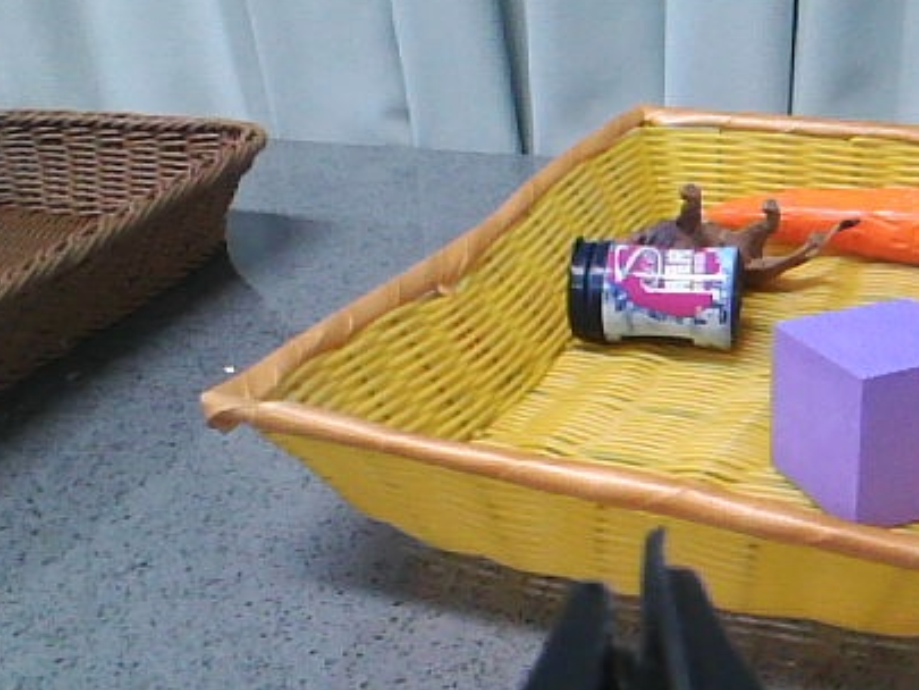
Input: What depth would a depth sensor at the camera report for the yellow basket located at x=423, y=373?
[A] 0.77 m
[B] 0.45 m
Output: B
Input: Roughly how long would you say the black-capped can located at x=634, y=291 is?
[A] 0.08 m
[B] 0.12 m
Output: A
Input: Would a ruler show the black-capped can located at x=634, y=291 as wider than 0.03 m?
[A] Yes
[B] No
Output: A
